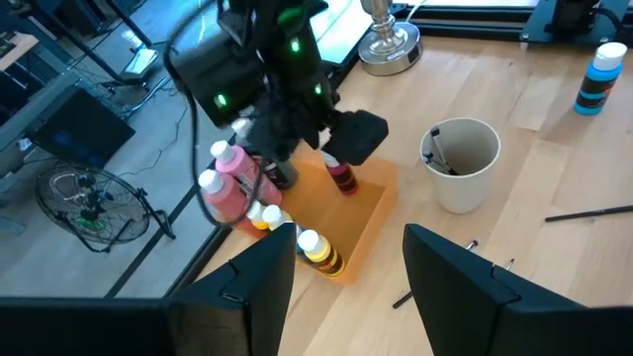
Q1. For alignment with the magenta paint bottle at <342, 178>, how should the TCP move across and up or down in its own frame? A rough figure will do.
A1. 1 in to the right, then 4 in down

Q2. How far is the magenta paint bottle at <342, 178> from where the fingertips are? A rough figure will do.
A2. 15 in

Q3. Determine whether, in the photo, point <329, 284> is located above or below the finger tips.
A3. below

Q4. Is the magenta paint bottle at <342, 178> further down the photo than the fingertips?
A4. no

